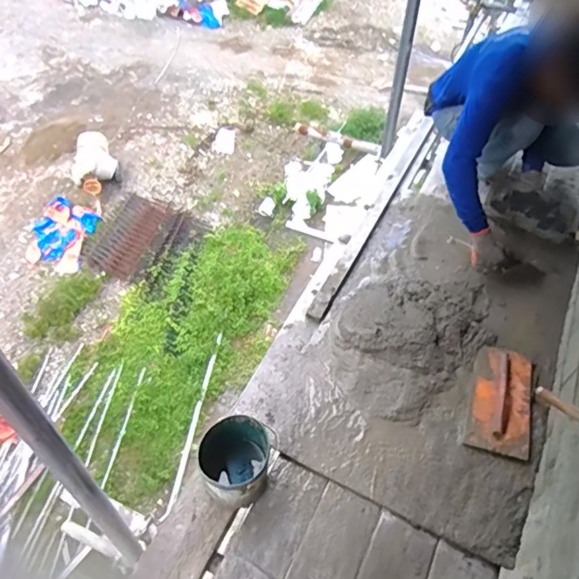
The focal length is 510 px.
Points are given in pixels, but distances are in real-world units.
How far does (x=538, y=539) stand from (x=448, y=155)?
1465 millimetres

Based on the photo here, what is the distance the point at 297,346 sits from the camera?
1.626 m

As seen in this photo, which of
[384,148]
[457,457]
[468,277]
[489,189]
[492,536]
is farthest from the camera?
[384,148]

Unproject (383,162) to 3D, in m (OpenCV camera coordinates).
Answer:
(0.423, -0.571, 2.283)

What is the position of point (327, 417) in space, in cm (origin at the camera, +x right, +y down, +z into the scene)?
(10.9, 36.8, 146.5)

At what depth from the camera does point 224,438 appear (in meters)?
1.270

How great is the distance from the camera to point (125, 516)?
1387 millimetres

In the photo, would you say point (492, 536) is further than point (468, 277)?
No

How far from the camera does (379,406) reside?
4.818 feet

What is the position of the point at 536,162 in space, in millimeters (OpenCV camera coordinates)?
(911, -470, 1879)

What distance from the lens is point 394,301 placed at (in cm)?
161.0

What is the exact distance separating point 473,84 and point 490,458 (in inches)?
46.53

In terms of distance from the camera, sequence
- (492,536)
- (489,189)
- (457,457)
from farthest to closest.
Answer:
(489,189), (457,457), (492,536)

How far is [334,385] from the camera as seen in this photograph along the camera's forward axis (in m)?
1.526

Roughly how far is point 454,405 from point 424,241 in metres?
0.685

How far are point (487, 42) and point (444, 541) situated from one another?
1.519 meters

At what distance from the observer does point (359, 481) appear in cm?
135.2

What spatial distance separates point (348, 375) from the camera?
154.0 centimetres

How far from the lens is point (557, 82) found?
60.34 inches

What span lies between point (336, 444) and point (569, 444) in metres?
1.060

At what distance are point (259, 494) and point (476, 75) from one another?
1.486 metres

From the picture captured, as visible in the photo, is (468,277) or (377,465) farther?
(468,277)
